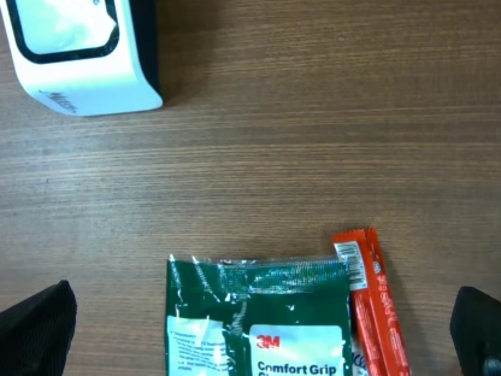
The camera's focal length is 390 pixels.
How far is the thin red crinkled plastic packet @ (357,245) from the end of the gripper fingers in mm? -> 187 millimetres
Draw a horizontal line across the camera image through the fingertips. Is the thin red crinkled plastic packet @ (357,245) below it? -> No
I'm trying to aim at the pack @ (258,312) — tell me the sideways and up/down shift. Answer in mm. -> Left 4 millimetres, down 129 millimetres
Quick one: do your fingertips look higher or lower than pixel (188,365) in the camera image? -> Higher
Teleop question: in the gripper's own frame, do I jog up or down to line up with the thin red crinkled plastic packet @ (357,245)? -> Down
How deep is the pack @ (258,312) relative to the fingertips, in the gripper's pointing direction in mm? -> 123 millimetres
